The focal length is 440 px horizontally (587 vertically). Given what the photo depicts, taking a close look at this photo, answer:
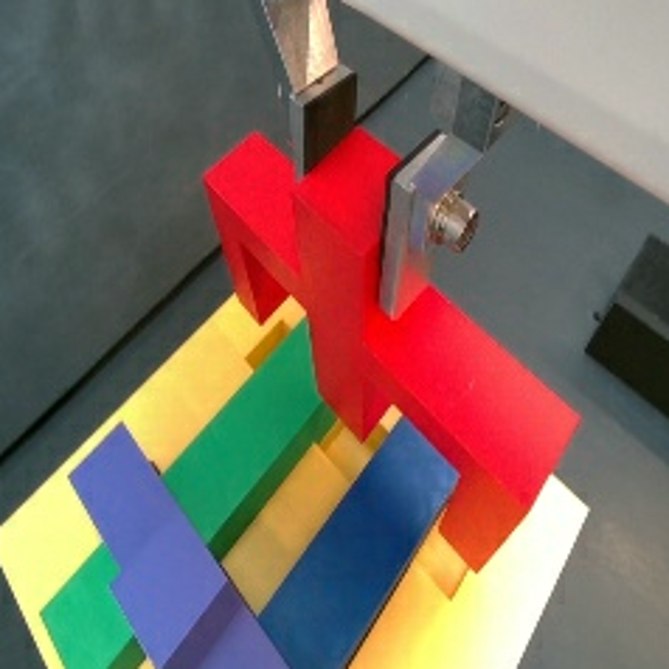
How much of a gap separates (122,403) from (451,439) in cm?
27.0

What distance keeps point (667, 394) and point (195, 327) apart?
353 mm

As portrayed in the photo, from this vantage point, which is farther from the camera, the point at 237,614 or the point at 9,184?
the point at 9,184

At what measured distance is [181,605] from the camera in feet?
0.496

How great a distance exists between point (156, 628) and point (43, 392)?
231 mm

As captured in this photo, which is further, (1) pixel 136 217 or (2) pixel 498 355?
(1) pixel 136 217

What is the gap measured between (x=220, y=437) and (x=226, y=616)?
0.072 meters

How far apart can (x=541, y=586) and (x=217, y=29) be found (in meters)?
0.388

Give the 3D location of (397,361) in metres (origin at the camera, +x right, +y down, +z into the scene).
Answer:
(0.022, 0.007, 0.151)

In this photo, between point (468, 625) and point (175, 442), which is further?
point (175, 442)

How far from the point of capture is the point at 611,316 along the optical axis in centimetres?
31.2

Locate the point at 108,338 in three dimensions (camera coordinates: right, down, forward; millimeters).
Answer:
(-176, 2, 339)

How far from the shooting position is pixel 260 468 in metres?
0.220

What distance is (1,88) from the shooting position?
0.296 metres

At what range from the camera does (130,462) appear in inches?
8.08

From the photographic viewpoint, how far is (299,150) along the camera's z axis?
13.9 centimetres

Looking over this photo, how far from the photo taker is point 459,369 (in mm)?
149

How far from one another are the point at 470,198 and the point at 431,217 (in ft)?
1.086

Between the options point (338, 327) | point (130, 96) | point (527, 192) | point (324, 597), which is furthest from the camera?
point (527, 192)

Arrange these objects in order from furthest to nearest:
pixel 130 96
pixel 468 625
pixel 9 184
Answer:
pixel 130 96 > pixel 9 184 > pixel 468 625

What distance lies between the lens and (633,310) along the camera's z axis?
301 mm

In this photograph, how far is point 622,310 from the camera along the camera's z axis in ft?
1.000

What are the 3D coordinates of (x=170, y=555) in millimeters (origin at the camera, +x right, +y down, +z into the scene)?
(-60, 60, 158)
